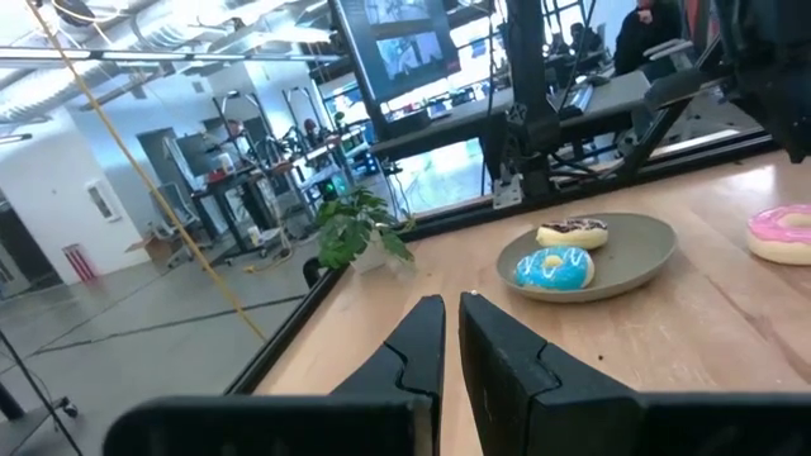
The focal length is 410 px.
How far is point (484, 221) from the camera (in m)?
0.721
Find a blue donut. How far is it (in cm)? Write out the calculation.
Position in the image: (555, 269)
Edges: (513, 268), (593, 268)
Apparent size = 593 − 513 = 80 px
Physical size ≈ 8.7 cm
Depth = focal length × physical size / apparent size = 410 × 8.7 / 80 = 44.6 cm
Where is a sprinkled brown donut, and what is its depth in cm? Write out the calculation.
Position in the image: (573, 233)
Edges: (536, 233), (607, 233)
Apparent size = 607 − 536 = 71 px
Physical size ≈ 8.2 cm
Depth = focal length × physical size / apparent size = 410 × 8.2 / 71 = 47.4 cm
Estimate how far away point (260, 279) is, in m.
3.408
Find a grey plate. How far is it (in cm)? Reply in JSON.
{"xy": [640, 253], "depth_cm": 44.7}
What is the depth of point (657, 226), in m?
0.459
